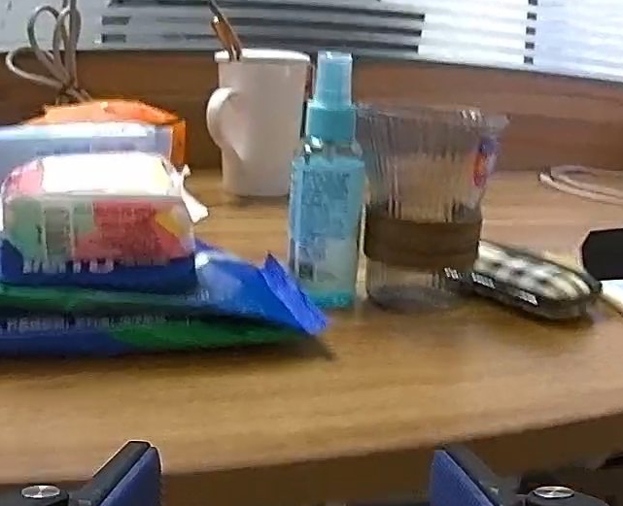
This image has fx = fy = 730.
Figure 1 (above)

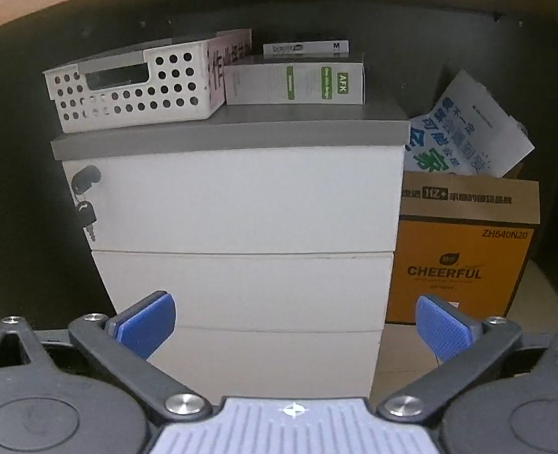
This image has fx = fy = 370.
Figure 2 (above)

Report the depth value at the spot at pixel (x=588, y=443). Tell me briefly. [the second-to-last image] 31.6 centimeters from the camera.
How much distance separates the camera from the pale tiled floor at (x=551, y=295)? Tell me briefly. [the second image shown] 83.0 centimeters or so.
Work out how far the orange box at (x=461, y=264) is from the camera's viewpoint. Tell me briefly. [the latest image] Its depth is about 72.8 centimeters.
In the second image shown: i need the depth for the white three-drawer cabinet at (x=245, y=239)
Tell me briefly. It's 43.4 centimeters away.
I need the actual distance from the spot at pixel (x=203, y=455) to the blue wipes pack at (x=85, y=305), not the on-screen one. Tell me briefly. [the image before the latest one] It comes to 10.4 centimeters.
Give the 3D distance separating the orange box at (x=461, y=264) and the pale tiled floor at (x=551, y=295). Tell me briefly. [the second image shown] It comes to 39.0 centimeters.
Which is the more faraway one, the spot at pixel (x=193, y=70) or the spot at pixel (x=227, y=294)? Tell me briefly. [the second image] My answer is the spot at pixel (x=227, y=294).
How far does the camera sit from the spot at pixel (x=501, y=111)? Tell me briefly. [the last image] I'd estimate 64.4 centimeters.
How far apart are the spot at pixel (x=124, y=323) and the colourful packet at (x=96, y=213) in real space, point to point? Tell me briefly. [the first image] That's roughly 5.4 centimeters.
